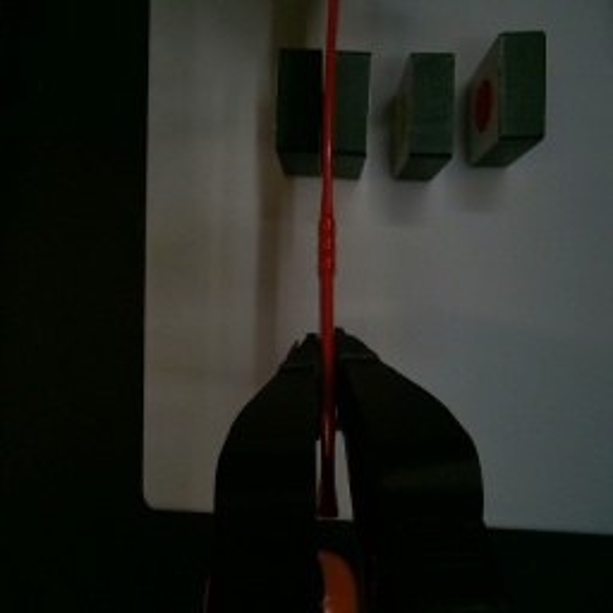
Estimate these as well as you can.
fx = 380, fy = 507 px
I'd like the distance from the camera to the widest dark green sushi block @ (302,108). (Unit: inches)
Around 5.9 inches.
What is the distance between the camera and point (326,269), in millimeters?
Somewhere near 117 millimeters.
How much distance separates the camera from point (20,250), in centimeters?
19.3 centimeters, roughly.
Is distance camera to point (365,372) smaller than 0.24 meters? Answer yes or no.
yes
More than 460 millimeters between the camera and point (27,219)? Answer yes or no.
no
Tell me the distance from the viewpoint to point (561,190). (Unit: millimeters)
The depth is 177 millimeters.
